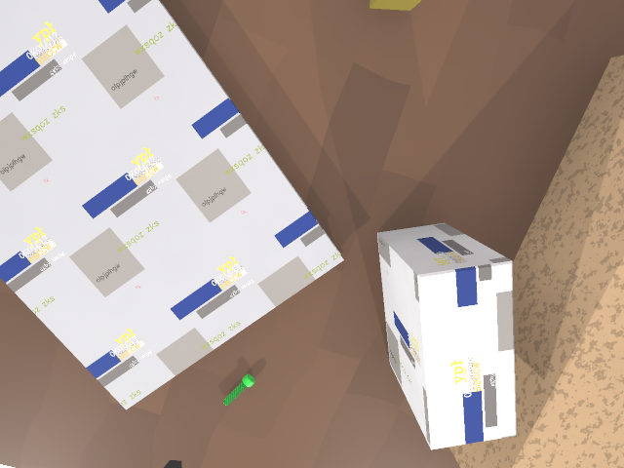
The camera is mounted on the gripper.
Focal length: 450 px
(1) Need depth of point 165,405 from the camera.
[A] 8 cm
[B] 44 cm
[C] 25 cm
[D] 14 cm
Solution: C
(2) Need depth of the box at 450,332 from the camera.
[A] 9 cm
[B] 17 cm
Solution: B
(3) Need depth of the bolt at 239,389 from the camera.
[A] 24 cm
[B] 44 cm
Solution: A
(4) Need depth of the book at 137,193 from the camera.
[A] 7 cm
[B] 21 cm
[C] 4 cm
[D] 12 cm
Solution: B
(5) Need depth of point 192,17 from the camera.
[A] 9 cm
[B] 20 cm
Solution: B
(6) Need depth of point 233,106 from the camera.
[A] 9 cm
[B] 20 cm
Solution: B
